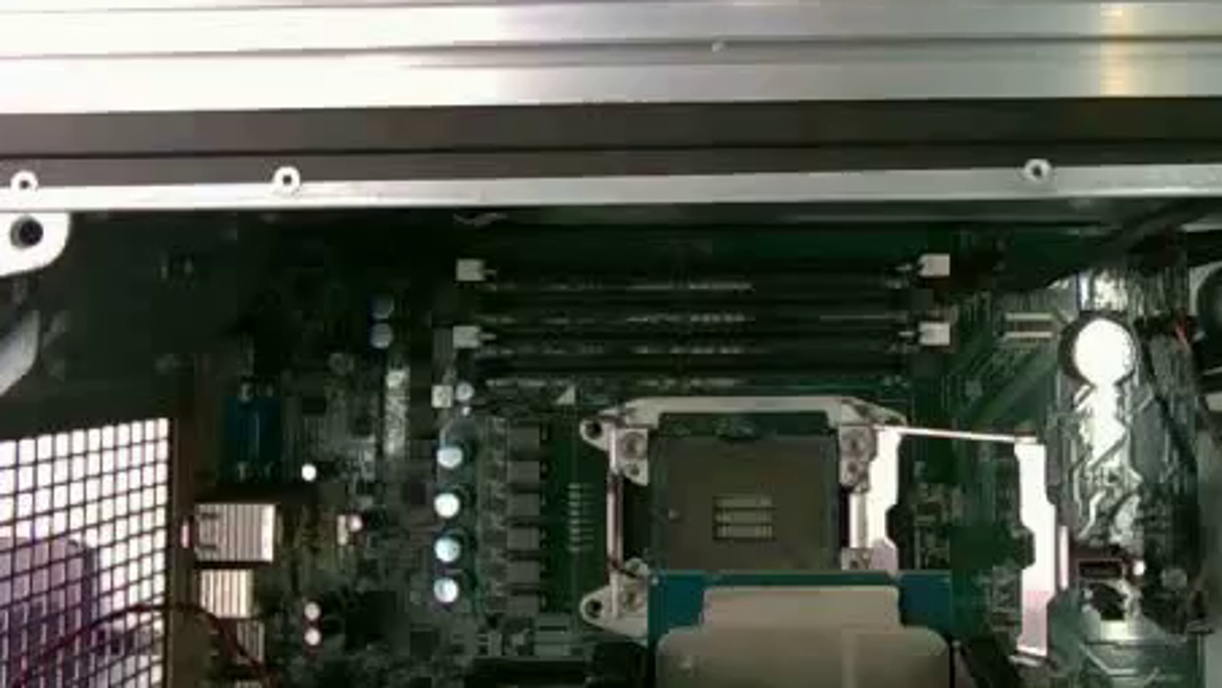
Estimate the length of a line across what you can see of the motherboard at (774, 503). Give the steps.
Actual size ≈ 30.5 cm
Endpoints: (192, 512), (1192, 498)
Size in the image = √((1192 - 192)² + (512 - 498)²) = 1000 px
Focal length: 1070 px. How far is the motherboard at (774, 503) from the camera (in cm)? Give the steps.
Depth = focal length · actual size / size in the image = 1070 · 30.5 / 1000 = 32.6 cm
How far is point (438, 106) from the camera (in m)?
0.198
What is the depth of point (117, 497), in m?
0.282
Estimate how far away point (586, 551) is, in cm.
33.5
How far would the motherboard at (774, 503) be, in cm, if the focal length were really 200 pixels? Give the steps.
Depth = focal length · actual size / size in the image = 200 · 30.5 / 1000 = 6.1 cm
